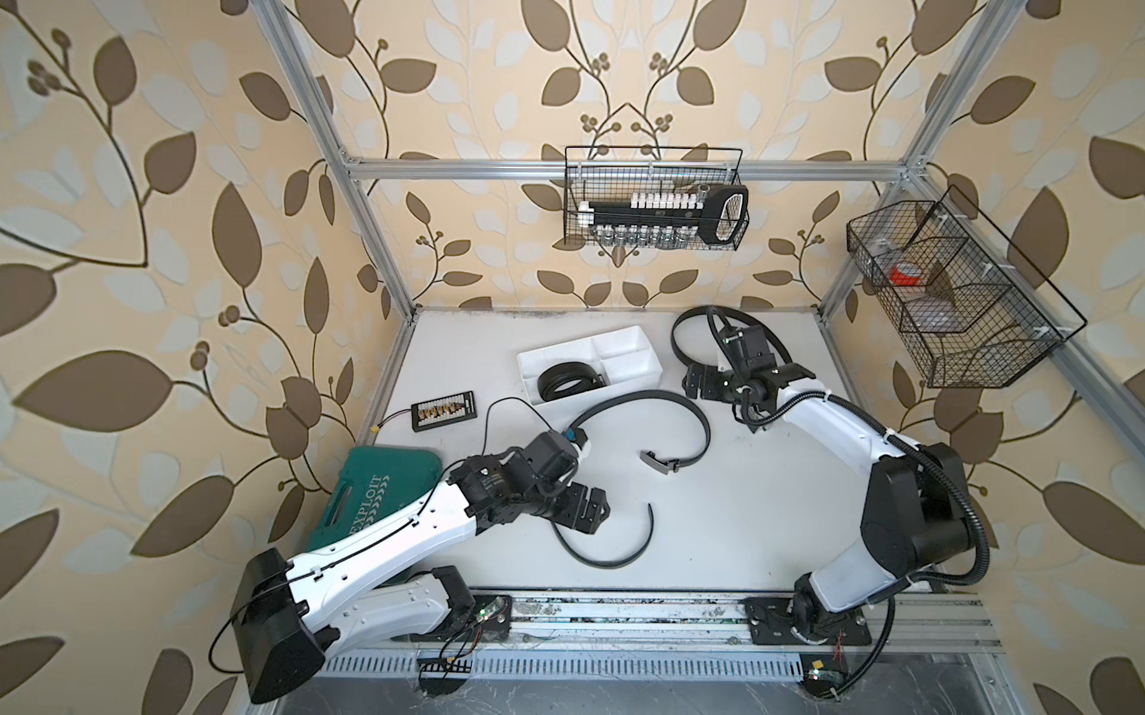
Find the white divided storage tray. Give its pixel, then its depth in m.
(624, 356), 1.045 m
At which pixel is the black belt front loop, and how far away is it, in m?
(552, 382), 0.952 m
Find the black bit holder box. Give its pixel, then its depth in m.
(446, 410), 1.003 m
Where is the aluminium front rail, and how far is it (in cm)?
(501, 624), 74.5 cm
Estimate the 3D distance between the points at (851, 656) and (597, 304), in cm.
93.4
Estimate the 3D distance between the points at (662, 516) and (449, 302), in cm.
81.4
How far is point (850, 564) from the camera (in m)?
0.571
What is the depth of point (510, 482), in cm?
54.2
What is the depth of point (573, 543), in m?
0.842
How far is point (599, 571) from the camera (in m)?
0.809
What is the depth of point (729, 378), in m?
0.780
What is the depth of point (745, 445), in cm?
96.8
